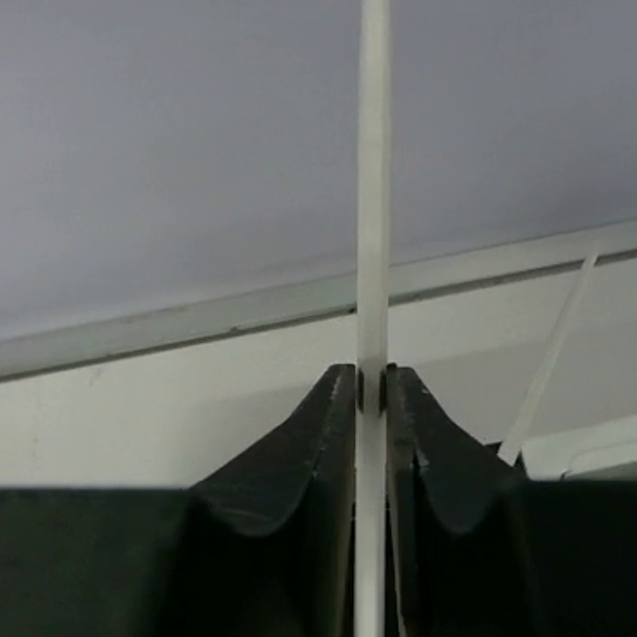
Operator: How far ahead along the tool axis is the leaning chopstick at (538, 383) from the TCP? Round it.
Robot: 5 in
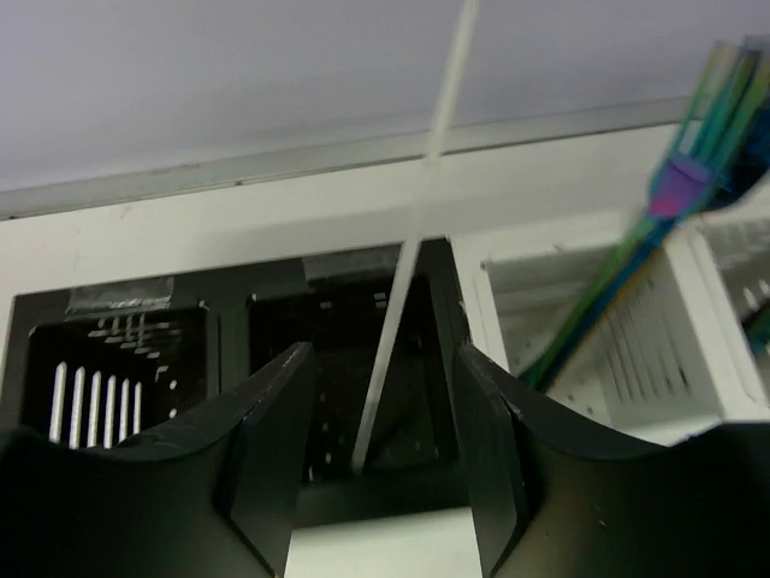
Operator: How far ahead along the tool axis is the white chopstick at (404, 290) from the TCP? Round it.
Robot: 2 in
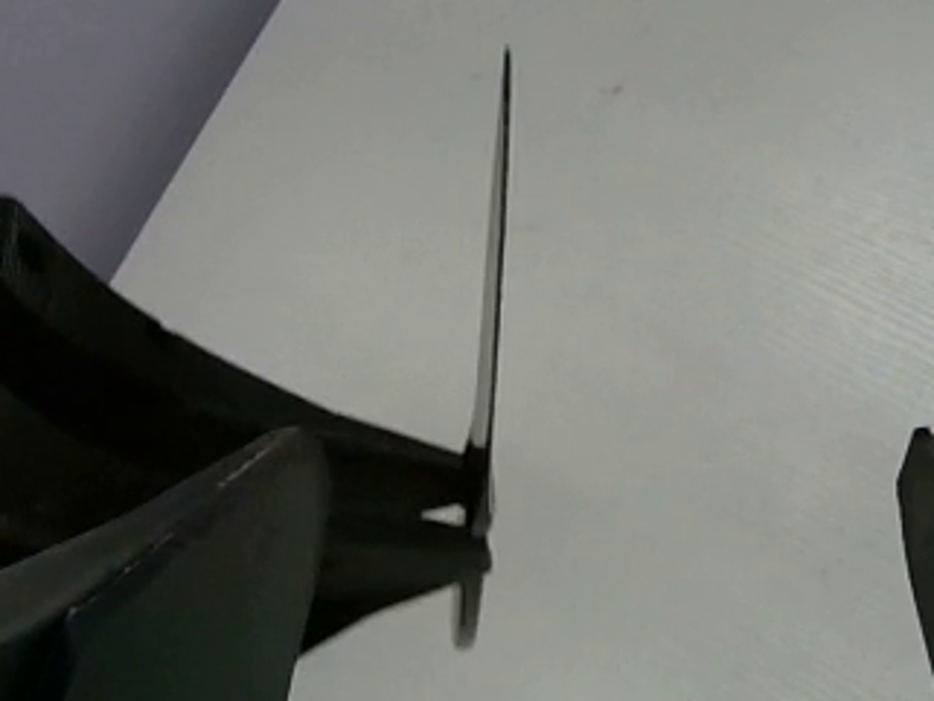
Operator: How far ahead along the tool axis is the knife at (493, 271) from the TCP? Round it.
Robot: 12 in
